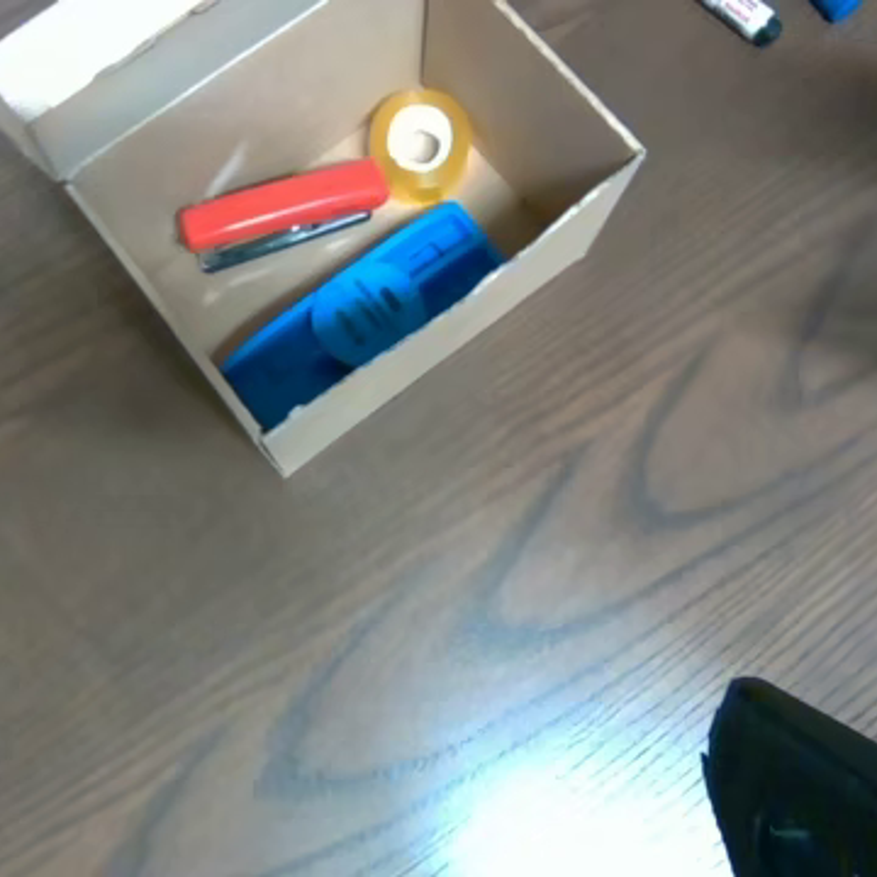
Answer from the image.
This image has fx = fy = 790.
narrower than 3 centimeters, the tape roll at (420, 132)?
no
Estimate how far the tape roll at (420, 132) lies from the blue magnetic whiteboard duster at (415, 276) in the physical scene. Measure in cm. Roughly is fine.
approximately 9 centimeters
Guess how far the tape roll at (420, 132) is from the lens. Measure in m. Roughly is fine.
approximately 0.41 meters
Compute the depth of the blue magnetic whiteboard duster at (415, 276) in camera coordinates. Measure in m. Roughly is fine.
approximately 0.38 meters
